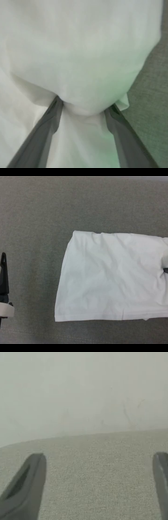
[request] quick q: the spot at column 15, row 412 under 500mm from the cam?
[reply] No
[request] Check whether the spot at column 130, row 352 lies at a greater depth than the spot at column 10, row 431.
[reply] No
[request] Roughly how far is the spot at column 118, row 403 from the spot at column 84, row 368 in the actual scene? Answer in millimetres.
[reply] 112mm
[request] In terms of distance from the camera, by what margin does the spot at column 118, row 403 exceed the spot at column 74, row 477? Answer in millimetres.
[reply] 228mm
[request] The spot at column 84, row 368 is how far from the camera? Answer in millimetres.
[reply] 596mm
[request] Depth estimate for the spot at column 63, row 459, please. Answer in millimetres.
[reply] 445mm
